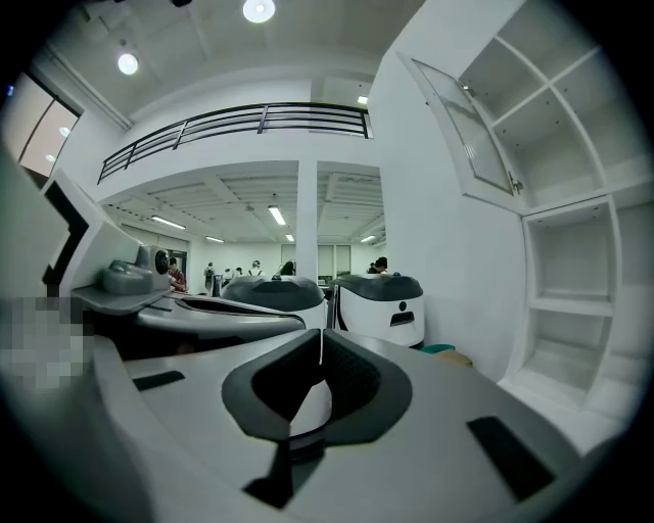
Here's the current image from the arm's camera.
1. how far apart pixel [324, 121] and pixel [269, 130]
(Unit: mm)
824 mm
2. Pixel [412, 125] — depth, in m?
0.971 m
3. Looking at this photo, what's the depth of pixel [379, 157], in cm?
166.9 cm
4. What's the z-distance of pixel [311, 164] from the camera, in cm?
160.9 cm
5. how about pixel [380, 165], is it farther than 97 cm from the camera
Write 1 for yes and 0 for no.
1
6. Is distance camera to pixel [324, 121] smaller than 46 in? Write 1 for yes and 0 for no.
0
